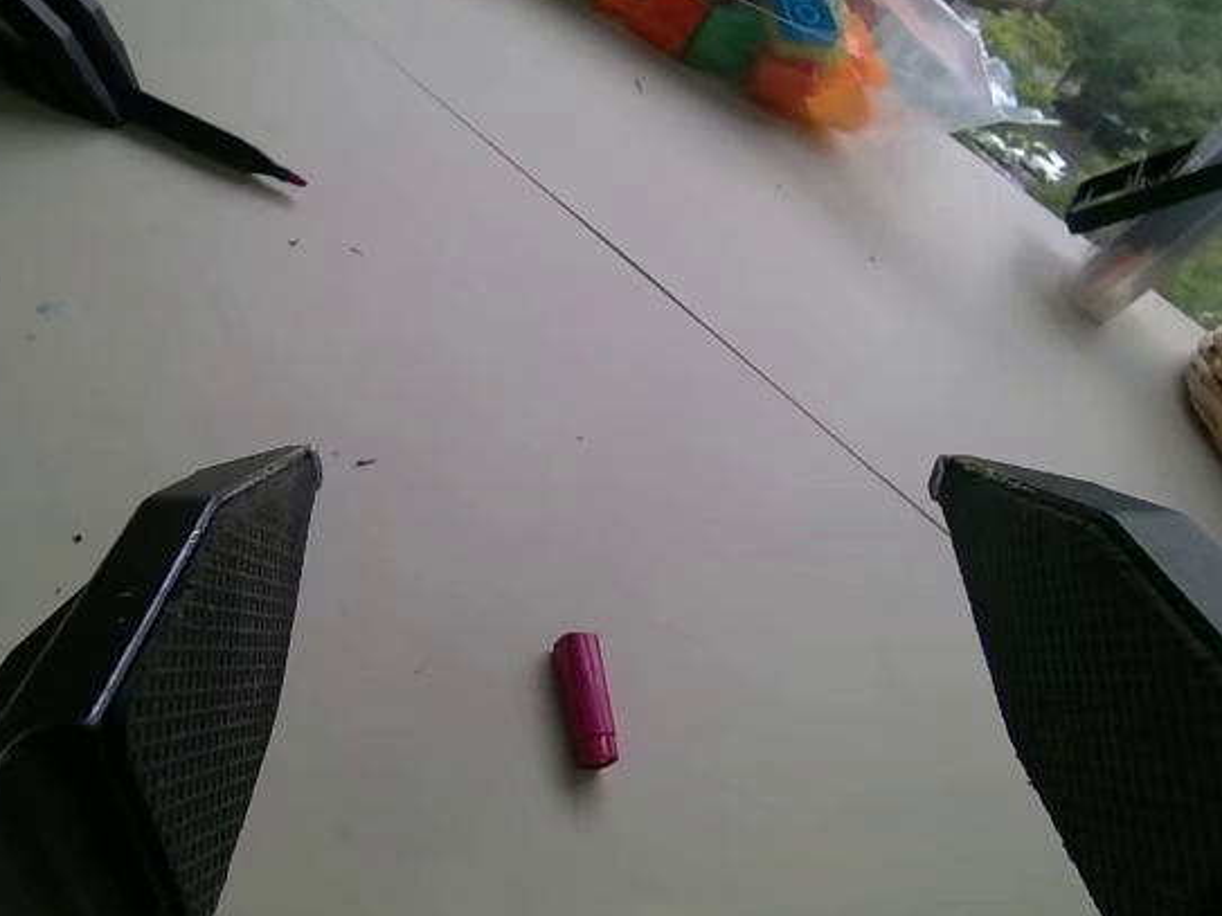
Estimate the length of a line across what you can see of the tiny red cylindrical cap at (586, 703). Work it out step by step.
Actual size ≈ 3.3 cm
Edge pixels: (570, 632), (602, 768)
Size in pixels = sqrt((602 - 570)^2 + (768 - 632)^2) = 140 px
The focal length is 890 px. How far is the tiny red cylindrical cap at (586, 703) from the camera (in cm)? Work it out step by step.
Distance = focal length * actual size / size in pixels = 890 * 3.3 / 140 = 21.0 cm
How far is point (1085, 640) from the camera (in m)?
0.075
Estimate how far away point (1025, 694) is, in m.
0.085
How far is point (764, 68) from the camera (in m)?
0.518
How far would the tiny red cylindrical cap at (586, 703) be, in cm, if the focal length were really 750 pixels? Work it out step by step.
Distance = focal length * actual size / size in pixels = 750 * 3.3 / 140 = 17.7 cm
